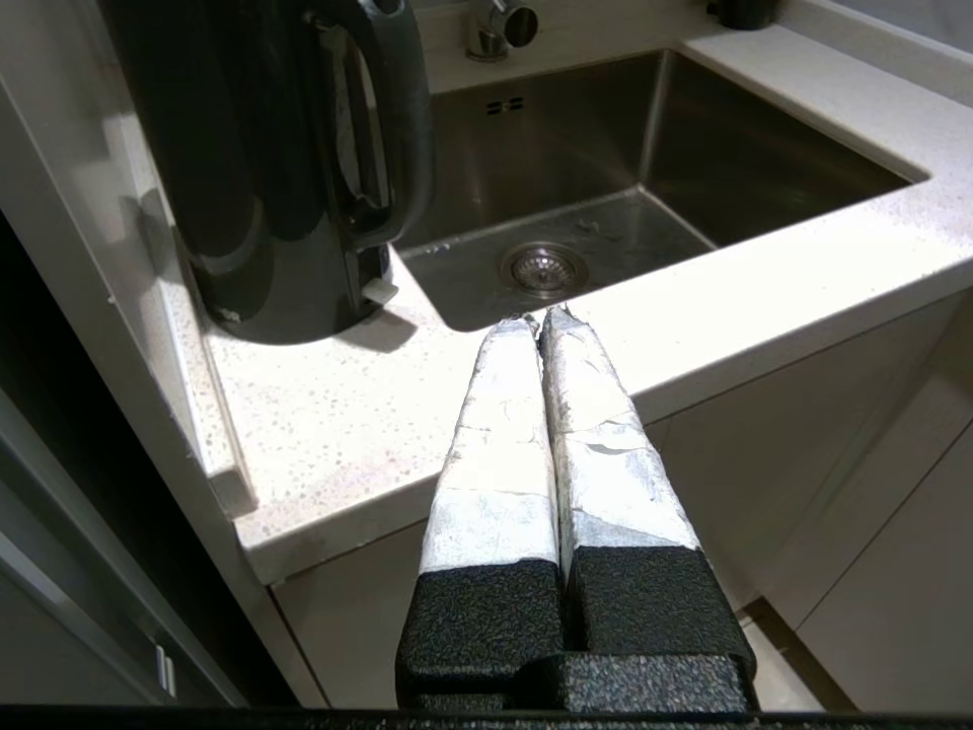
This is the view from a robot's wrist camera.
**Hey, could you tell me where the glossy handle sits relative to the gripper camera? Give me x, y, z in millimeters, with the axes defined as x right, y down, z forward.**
(-37, -143, 320)

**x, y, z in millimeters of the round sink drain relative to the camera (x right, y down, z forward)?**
(86, -144, 881)

